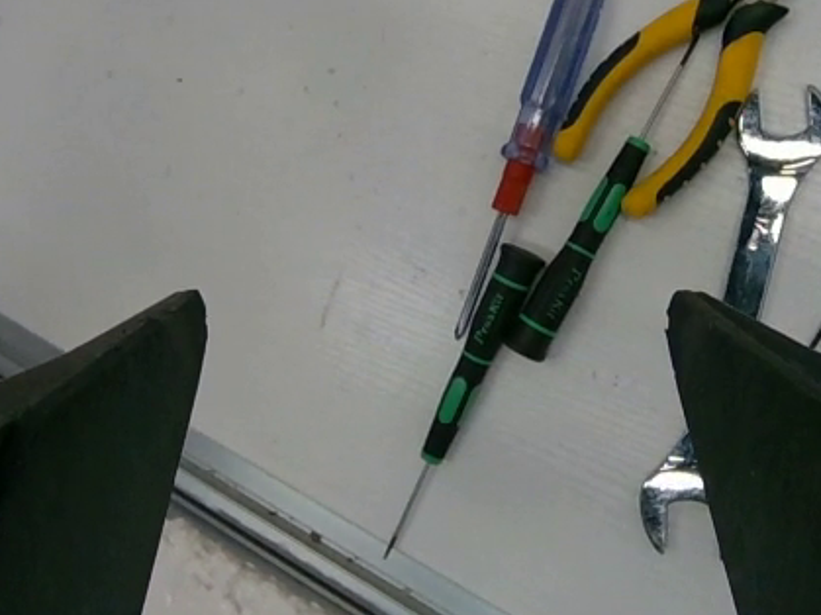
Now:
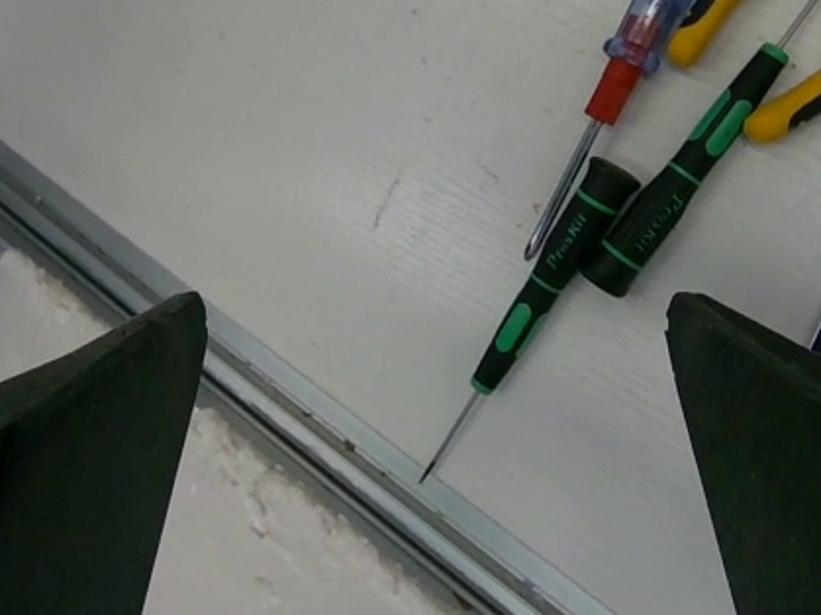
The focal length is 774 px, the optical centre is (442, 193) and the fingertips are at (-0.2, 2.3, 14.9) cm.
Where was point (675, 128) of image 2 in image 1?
[567, 212]
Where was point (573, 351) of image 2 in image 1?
[506, 415]
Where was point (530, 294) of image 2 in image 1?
[463, 369]
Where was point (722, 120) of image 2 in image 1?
[603, 202]
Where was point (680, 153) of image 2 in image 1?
[574, 233]
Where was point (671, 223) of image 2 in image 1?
[574, 292]
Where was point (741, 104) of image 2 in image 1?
[617, 187]
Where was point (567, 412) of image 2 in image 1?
[508, 471]
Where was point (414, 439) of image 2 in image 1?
[375, 518]
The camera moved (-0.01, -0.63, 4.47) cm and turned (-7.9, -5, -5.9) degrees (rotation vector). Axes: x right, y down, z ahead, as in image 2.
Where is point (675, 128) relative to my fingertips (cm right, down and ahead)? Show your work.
In image 1: (567, 212)
Lens distortion: small
Without the rotation = (567, 212) rotated by (7.9, 5, 5.9) degrees = (641, 121)
Disparity in x = 641 − 675 = -34 px
Pixels from centre = 641 − 442 = 199 px
Depth = (focal length × move right − pixels from centre × move ahead) ÷ disparity = (774 × (-0.01) − 199 × 4.47) ÷ (-34) = (-7.74 − 889.53) ÷ (-34) = -897.27 ÷ (-34) = 26.4 cm
Right of the camera = (x − centre x) × depth ÷ focal length = (675 − 442) × 26.4 ÷ 774 = 7.9 cm
Down from the camera = (y − centre y) × depth ÷ focal length = (128 − 193) × 26.4 ÷ 774 = -2.2 cm
Offset = (right, down, depth) − fingertips = (7.9, -2.2, 26.4) − (-0.2, 2.3, 14.9) = (8.1, -4.5, 11.5) cm
Between the fingers? no
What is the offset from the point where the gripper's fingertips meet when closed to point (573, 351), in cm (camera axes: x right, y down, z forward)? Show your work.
In image 1: (506, 415)
Lens distortion: small
Without the rotation = (506, 415) rotated by (7.9, 5, 5.9) degrees = (554, 314)
Disparity in y = 314 − 351 = -37 px
Pixels from centre = 314 − 193 = 121 px
Depth = (focal length × move down − pixels from centre × move ahead) ÷ disparity = (774 × (-0.63) − 121 × 4.47) ÷ (-37) = (-487.62 − 540.87) ÷ (-37) = -1028.49 ÷ (-37) = 27.8 cm
Right of the camera = (x − centre x) × depth ÷ focal length = (573 − 442) × 27.8 ÷ 774 = 4.7 cm
Down from the camera = (y − centre y) × depth ÷ focal length = (351 − 193) × 27.8 ÷ 774 = 5.7 cm
Offset = (right, down, depth) − fingertips = (4.7, 5.7, 27.8) − (-0.2, 2.3, 14.9) = (4.9, 3.4, 12.9) cm
Between the fingers? no
